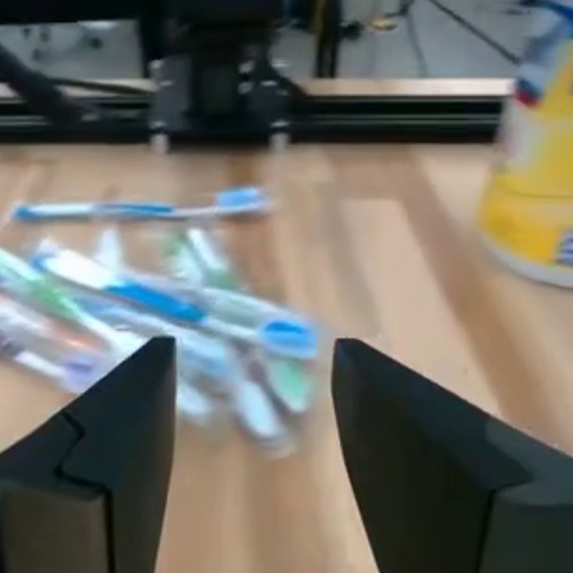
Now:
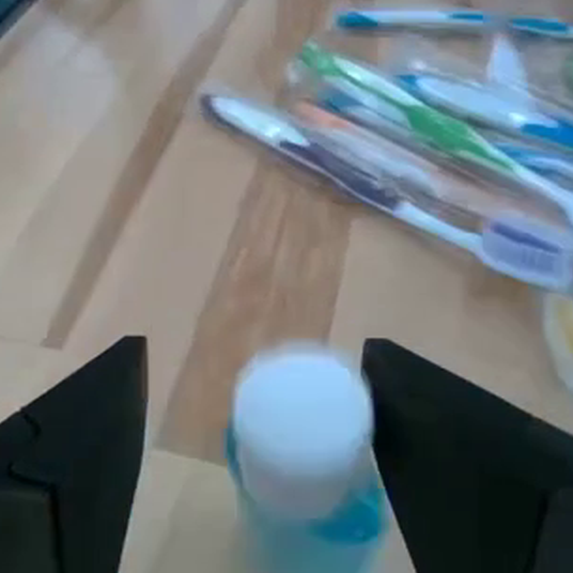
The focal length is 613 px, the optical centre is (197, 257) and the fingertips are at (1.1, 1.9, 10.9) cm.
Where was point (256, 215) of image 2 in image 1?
out of view
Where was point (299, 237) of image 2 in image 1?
out of view
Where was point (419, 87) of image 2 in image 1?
[44, 265]
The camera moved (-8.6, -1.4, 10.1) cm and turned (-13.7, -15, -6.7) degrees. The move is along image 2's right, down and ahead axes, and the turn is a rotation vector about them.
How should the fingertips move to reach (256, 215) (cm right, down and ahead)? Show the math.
Same point in image 1: out of view, so can't triangulate
Estimated depth ~ 25.2 cm
Right of the camera = (x - centre x) * depth / focal length = (256 - 197) * 25.2 / 613 = 2.4 cm
Down from the camera = (y - centre y) * depth / focal length = (215 - 257) * 25.2 / 613 = -1.7 cm
From the fingertips = (right, down, depth) - fingertips = (2.4, -1.7, 25.2) - (1.1, 1.9, 10.9) = (1.3, -3.6, 14.3) cm
Between the fingers? no
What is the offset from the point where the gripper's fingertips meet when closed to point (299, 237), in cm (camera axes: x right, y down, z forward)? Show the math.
Same point in image 1: out of view, so can't triangulate
Estimated depth ~ 24.2 cm
Right of the camera = (x - centre x) * depth / focal length = (299 - 197) * 24.2 / 613 = 4.0 cm
Down from the camera = (y - centre y) * depth / focal length = (237 - 257) * 24.2 / 613 = -0.8 cm
From the fingertips = (right, down, depth) - fingertips = (4.0, -0.8, 24.2) - (1.1, 1.9, 10.9) = (2.9, -2.7, 13.3) cm
Between the fingers? no
